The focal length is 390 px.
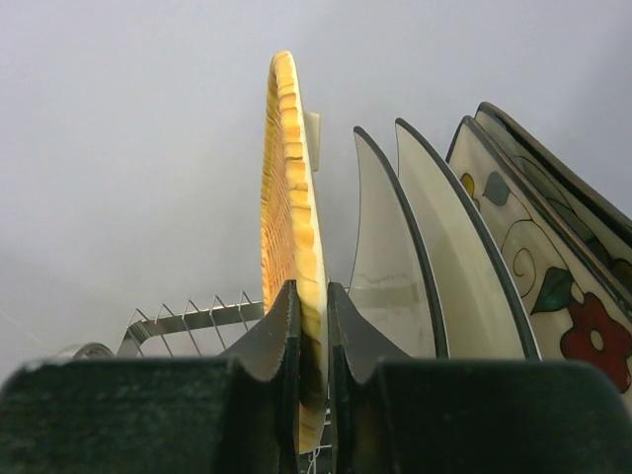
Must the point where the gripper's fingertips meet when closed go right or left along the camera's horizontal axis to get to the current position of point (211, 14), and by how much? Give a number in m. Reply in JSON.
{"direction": "left", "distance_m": 0.090}

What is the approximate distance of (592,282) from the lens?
0.148m

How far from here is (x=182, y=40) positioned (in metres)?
0.337

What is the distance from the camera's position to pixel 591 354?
0.502 feet

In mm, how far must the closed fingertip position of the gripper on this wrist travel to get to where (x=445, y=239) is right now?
73

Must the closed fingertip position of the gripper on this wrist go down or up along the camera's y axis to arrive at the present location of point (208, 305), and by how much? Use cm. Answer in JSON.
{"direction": "down", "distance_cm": 7.2}

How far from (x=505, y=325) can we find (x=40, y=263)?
574 mm

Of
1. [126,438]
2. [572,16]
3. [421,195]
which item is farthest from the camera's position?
[572,16]

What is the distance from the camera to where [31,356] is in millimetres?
653

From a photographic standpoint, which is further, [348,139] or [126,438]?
[348,139]

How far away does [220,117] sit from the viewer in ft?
1.236

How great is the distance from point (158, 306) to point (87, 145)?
247 millimetres

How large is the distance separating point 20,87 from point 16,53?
31mm

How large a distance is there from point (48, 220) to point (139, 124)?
0.628 ft

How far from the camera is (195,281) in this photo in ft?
1.702

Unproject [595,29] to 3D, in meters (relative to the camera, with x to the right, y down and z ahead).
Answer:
(0.232, -0.178, 0.321)

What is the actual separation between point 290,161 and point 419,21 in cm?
26.4

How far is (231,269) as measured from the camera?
1.645 feet

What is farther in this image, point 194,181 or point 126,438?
point 194,181

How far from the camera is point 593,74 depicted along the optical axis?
0.342 metres

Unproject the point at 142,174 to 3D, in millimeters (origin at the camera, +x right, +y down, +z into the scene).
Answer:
(-192, -73, 417)

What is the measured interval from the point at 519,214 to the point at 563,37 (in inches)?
9.14

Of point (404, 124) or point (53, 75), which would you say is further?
point (53, 75)

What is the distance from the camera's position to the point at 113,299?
549mm

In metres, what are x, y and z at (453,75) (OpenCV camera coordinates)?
(0.121, -0.150, 0.348)

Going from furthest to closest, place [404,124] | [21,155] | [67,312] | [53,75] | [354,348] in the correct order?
[67,312] → [21,155] → [53,75] → [404,124] → [354,348]

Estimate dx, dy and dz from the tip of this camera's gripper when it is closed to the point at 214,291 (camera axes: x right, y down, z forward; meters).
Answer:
(-0.142, 0.050, 0.381)
